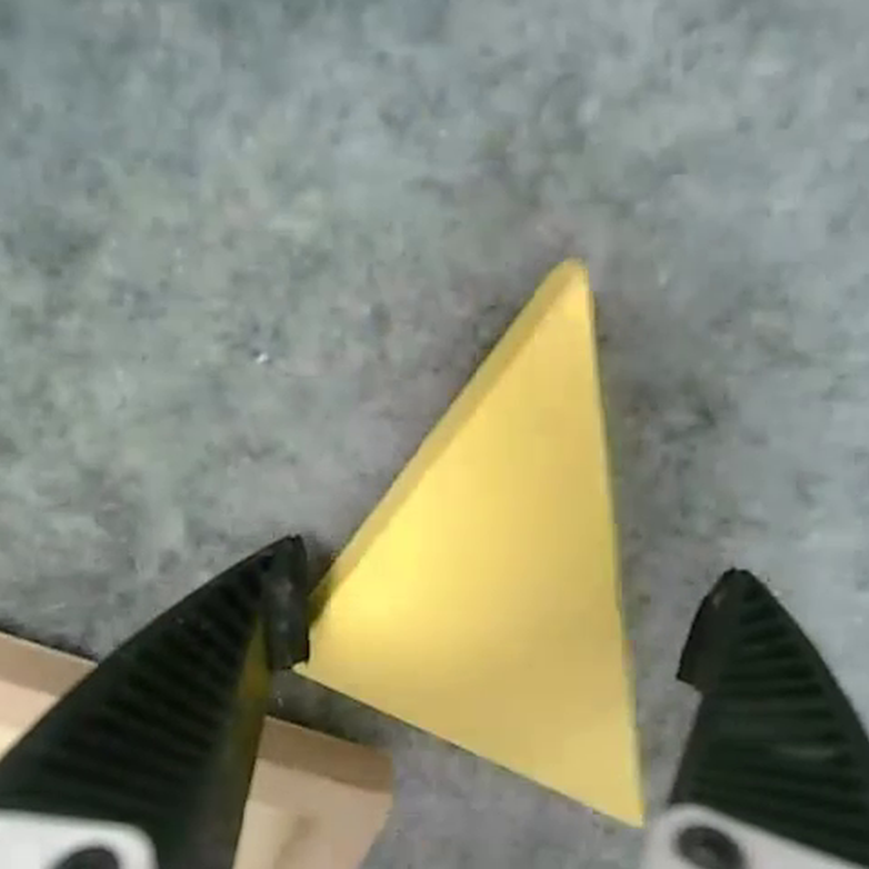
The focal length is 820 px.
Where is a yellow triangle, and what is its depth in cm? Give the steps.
Location: (471, 622)
Edges: (332, 570), (612, 541)
Span in pixels = sqrt((612 - 332)**2 + (570 - 541)**2) = 281 px
True span ~ 3.9 cm
Depth = focal length * true span / span in pixels = 820 * 3.9 / 281 = 11.4 cm
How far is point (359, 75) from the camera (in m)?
0.09
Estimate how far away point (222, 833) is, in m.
0.09
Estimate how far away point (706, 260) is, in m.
0.10
